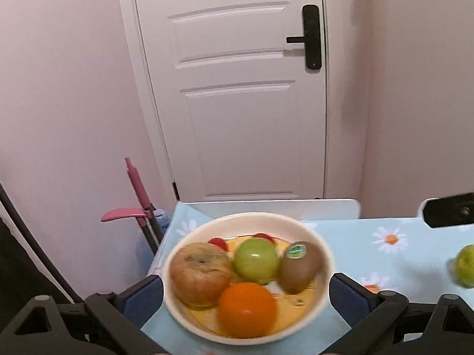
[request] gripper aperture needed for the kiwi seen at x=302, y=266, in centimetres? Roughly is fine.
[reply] 6cm
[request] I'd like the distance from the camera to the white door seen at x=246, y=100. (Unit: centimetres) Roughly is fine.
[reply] 117cm
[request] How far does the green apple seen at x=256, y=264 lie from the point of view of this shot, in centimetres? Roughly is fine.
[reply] 31cm
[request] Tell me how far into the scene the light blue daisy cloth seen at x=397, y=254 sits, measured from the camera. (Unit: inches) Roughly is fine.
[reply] 14in
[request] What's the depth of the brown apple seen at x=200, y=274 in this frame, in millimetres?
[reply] 285mm
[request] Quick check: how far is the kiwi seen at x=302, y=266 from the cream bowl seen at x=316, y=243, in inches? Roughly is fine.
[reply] 2in
